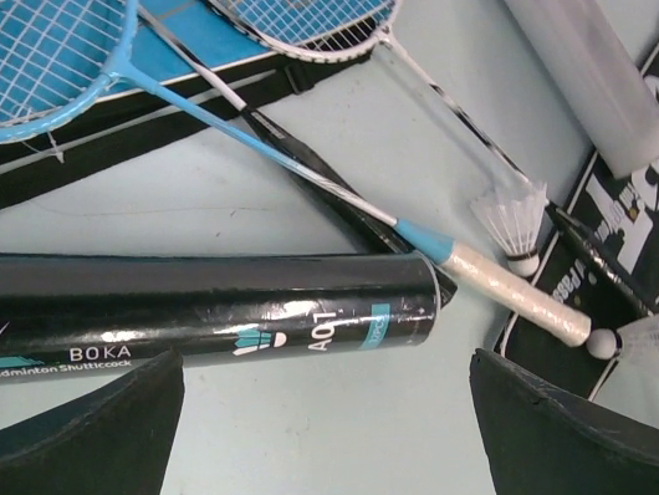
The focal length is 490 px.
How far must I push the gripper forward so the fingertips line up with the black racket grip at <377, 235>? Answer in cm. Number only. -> 18.6
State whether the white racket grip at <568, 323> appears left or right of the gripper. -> right
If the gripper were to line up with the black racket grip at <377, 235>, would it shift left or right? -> right
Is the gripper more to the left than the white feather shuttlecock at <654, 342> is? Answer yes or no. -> yes
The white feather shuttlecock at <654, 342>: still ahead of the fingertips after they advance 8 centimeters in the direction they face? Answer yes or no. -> yes
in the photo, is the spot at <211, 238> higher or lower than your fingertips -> higher
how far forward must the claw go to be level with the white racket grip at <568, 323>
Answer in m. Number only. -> 0.168
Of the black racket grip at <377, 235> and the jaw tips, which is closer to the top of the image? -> the black racket grip at <377, 235>
